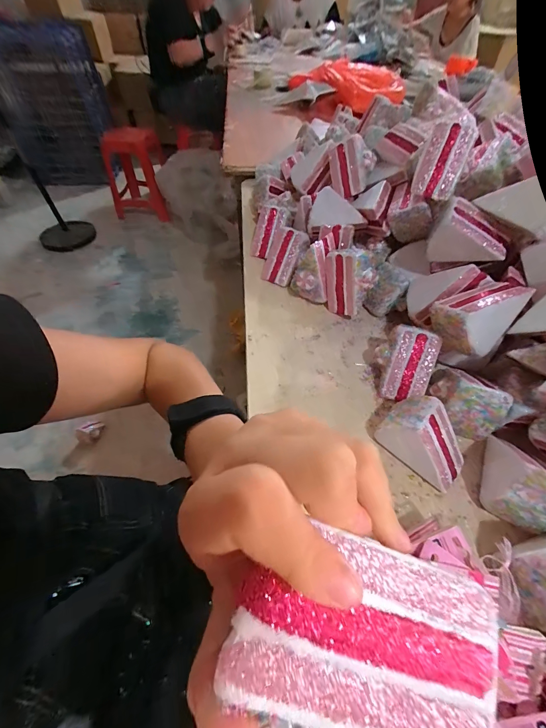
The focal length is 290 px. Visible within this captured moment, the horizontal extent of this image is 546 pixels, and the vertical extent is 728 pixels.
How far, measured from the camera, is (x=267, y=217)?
50.9 centimetres

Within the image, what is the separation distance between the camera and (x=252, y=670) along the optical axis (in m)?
0.077

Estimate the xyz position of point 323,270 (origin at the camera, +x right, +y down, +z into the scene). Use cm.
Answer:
(7.3, -13.4, 42.2)

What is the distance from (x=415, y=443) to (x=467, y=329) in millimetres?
129

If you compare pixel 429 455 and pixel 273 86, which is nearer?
pixel 429 455

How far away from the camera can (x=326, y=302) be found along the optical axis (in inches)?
17.48

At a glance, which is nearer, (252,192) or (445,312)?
(445,312)

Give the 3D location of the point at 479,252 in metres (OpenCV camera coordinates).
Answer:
(0.253, -0.136, 0.361)

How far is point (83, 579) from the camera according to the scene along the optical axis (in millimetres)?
281

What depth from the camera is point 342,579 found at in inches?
3.21

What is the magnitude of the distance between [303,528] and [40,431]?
1266 millimetres

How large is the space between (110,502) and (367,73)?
1.569m

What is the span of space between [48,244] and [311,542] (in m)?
2.526

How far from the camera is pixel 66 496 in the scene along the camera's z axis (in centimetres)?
34.6

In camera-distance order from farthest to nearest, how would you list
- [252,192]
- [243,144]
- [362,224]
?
[243,144] > [252,192] > [362,224]

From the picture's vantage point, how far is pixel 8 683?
22.0cm

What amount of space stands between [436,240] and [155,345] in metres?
0.362

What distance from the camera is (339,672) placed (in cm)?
8.1

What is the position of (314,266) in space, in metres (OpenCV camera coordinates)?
(0.058, -0.136, 0.409)

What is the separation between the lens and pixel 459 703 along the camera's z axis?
0.086 meters

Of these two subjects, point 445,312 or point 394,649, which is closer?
point 394,649

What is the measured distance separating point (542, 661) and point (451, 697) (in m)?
0.204

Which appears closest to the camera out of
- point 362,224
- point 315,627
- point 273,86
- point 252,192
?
point 315,627
